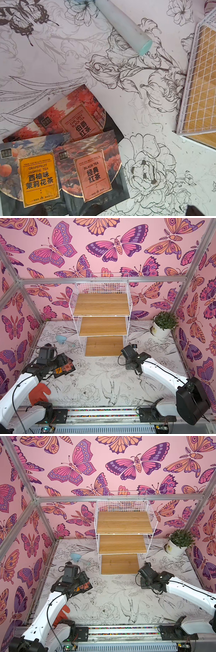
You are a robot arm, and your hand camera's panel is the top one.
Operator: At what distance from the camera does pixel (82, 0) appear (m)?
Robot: 0.260 m
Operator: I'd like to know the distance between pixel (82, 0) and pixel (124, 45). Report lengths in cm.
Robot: 8.4 cm
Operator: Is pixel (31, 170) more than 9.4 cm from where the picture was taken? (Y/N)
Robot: Y
